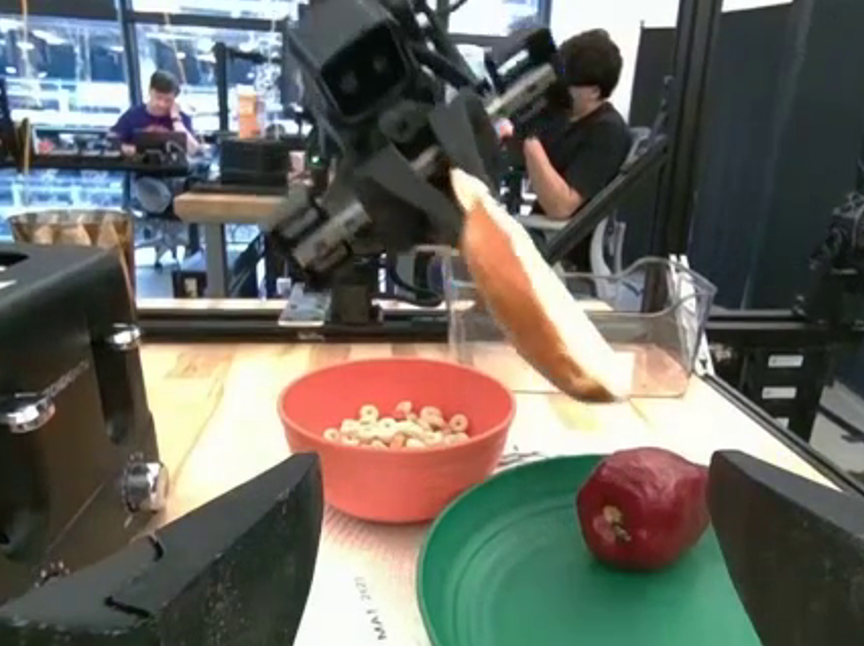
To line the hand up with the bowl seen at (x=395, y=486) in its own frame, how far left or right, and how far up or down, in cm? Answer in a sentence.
In the tool frame, pointing the fingers straight at the bowl seen at (x=395, y=486) calls for a shift of 4.6 centimeters to the left and 13.1 centimeters down.
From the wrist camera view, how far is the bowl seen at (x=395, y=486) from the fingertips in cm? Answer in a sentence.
The gap between the jaw tips and the bowl seen at (x=395, y=486) is about 26.6 centimeters.
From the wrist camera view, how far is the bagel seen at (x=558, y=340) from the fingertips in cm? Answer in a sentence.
The gap between the jaw tips and the bagel is about 14.2 centimeters.
